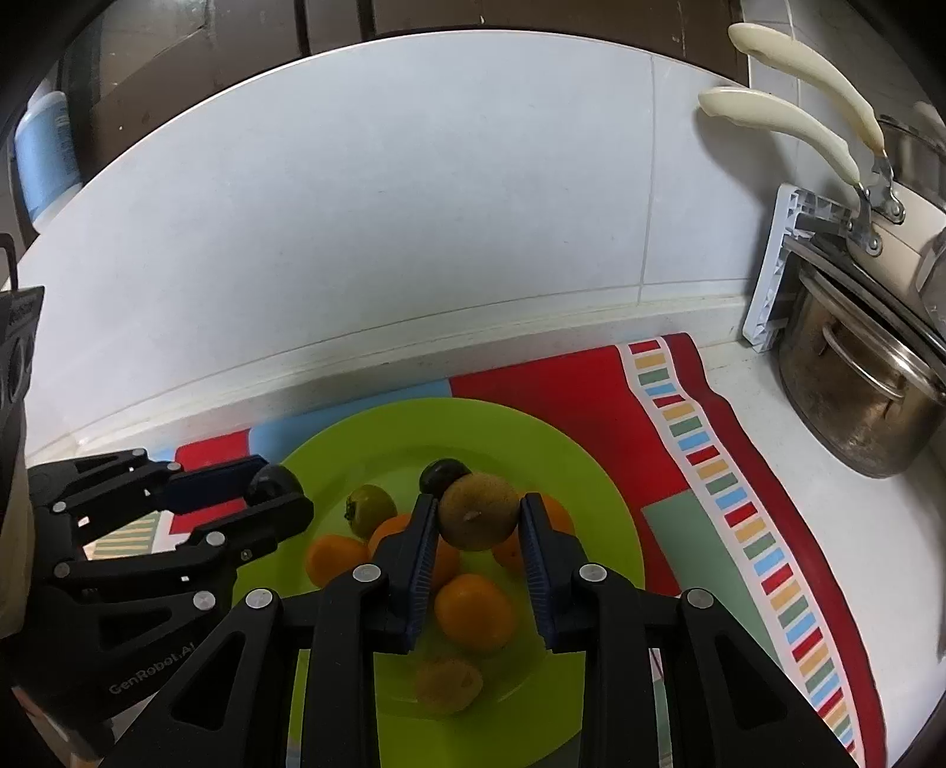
versus the dark fruit near 441,473, the brown kiwi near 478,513 in camera depth: closer
In distance from the camera, the green plate near 527,710 compared with the dark fruit near 441,473 is closer.
Toward the green plate near 527,710, the dark fruit near 441,473 must move in the image in this vertical direction: down.
